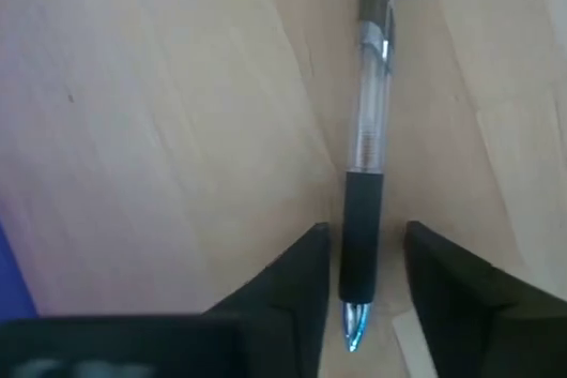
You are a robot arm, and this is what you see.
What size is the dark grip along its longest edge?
Approximately 35 millimeters.
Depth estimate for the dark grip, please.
Approximately 93 millimeters.
